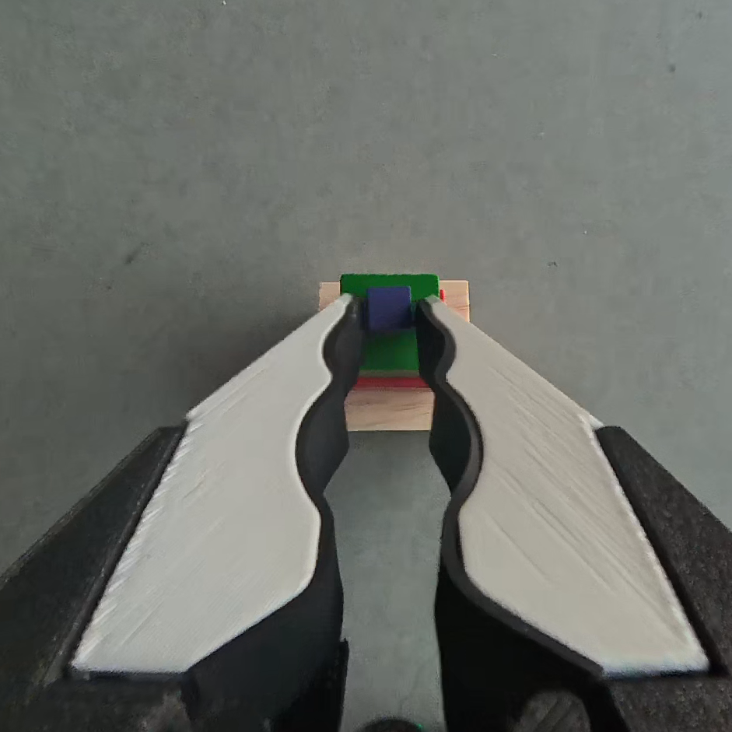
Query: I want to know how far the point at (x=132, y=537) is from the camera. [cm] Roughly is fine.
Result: About 8 cm.
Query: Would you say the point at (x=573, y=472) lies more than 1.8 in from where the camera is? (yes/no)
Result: Yes
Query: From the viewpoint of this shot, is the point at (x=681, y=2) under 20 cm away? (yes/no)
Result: No
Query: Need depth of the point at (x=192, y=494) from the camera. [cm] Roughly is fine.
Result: The camera is 8 cm from the point at (x=192, y=494).
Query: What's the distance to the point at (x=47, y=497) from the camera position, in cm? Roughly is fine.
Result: Looks like 26 cm.
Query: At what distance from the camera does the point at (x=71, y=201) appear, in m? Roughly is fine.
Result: About 0.28 m.
